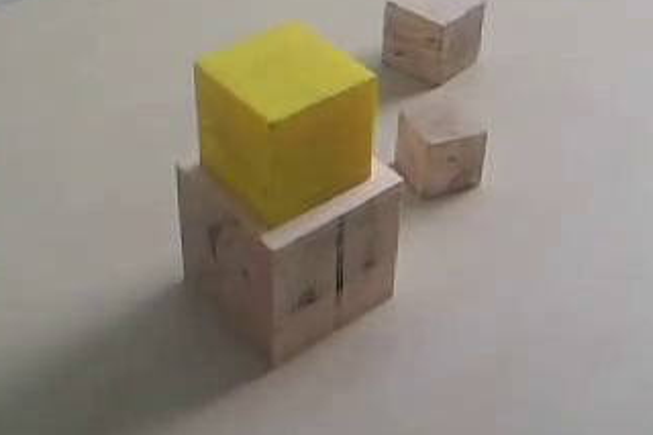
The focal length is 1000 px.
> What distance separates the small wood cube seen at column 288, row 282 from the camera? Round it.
0.46 metres
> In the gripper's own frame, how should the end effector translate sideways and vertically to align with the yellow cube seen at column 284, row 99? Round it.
left by 0.01 metres, down by 0.08 metres
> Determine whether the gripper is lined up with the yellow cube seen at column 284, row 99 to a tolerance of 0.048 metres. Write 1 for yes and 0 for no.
0
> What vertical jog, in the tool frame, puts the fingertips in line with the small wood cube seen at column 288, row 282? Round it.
down by 0.17 metres
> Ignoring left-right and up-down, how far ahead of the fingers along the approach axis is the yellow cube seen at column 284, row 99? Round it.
0.30 metres
